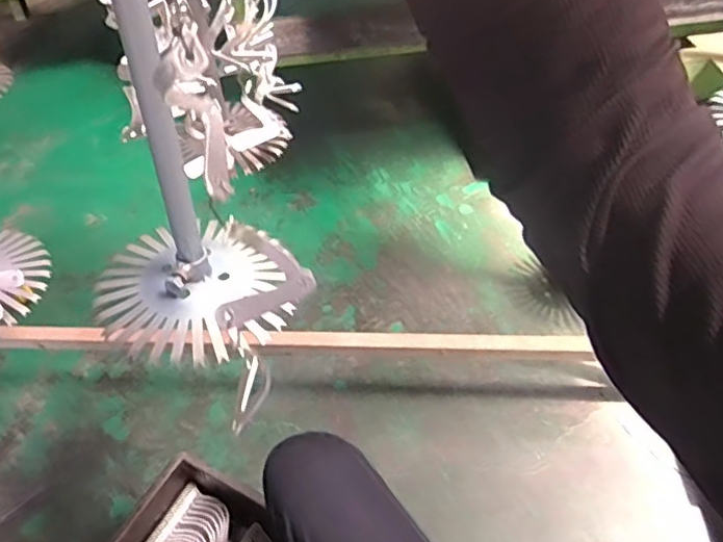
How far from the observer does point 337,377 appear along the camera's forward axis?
1230 mm

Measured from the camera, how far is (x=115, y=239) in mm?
1481

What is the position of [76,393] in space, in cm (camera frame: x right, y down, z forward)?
(-57.0, 24.5, 118.5)

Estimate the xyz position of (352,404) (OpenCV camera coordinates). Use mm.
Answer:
(-20, 252, 1162)

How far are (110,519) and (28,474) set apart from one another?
0.19m

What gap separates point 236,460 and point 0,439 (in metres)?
0.46

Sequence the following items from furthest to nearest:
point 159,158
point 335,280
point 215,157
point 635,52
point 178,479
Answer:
point 335,280
point 178,479
point 159,158
point 215,157
point 635,52

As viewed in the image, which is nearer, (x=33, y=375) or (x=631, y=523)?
(x=631, y=523)

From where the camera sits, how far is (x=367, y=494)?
2.015 ft

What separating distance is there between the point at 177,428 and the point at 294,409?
224mm

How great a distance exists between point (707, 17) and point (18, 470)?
1.81 m

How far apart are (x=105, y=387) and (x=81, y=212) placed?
599mm

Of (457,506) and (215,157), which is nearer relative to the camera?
(215,157)

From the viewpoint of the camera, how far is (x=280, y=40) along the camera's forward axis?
1.54 m

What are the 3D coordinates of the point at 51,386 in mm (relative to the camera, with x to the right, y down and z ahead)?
(-629, 234, 1198)

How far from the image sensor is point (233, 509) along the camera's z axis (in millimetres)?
883

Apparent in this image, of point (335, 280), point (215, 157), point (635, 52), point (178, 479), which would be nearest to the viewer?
point (635, 52)

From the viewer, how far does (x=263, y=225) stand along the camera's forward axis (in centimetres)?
150.0

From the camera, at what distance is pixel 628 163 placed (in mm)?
239

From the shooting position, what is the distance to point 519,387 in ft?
3.33

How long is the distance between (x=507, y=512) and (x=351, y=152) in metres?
1.07

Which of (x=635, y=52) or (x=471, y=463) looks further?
(x=471, y=463)

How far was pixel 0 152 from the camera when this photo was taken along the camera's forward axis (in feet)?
5.92
